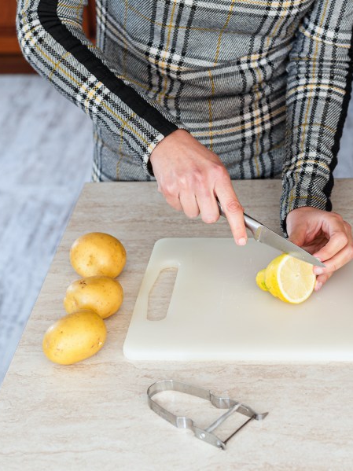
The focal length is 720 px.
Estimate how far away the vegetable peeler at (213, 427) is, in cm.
82.4
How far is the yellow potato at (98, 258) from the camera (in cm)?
104.0
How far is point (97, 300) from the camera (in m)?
0.968
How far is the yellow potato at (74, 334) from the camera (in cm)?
89.9
